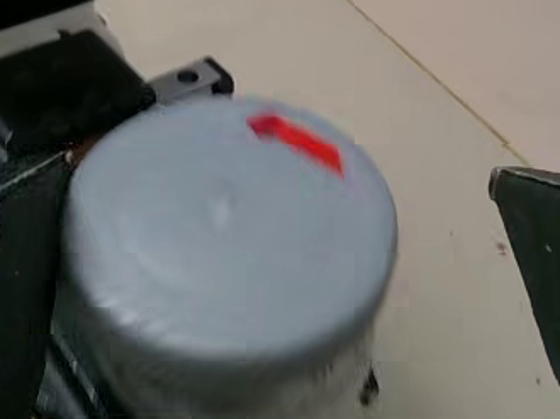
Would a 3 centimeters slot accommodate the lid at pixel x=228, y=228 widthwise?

no

